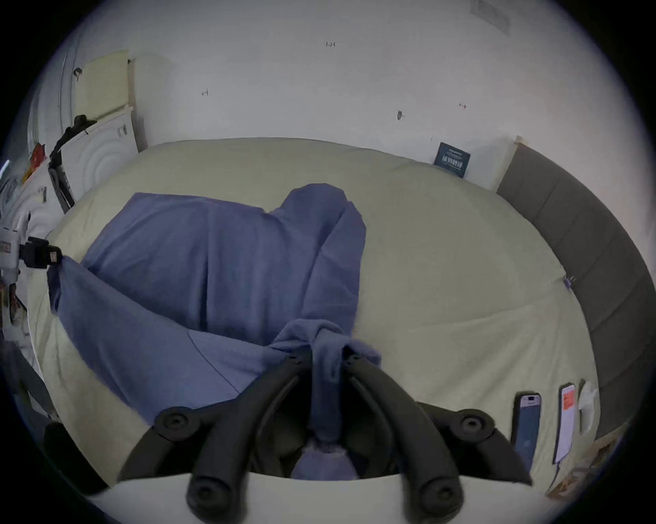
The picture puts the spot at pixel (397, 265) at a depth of 264 mm.
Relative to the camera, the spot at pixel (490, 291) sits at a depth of 243 mm.
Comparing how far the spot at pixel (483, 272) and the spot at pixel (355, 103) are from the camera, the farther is the spot at pixel (355, 103).
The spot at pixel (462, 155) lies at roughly 692 mm from the camera.
